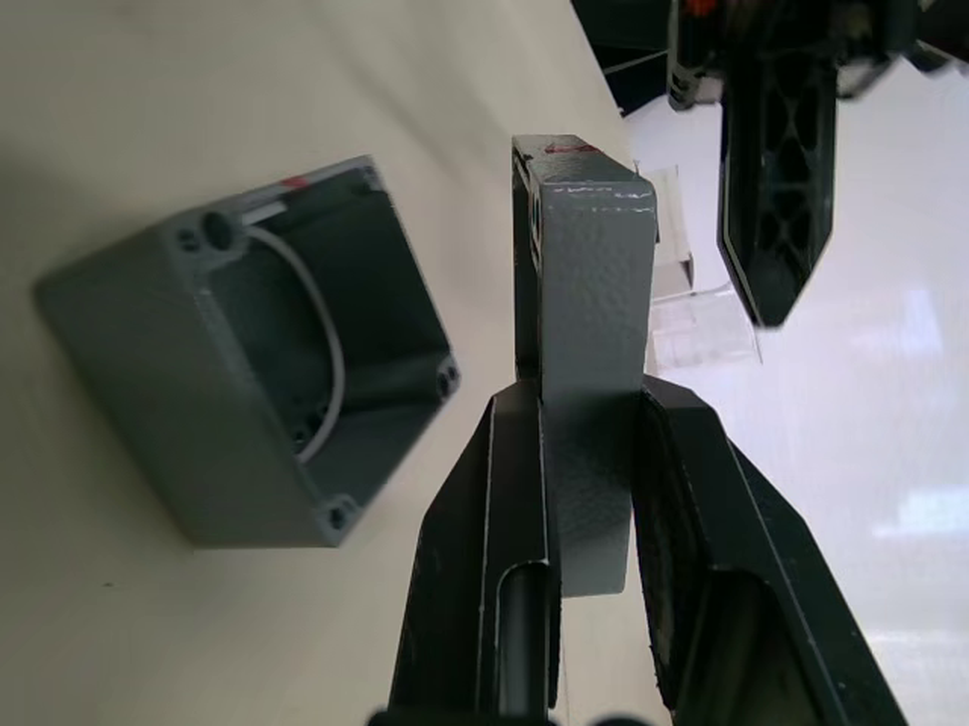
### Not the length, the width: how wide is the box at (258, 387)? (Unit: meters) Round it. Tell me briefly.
The estimated width of the box at (258, 387) is 0.09 meters.

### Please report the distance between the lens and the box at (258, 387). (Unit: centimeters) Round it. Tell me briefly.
Along the camera's viewing axis, the box at (258, 387) is 11 centimeters out.

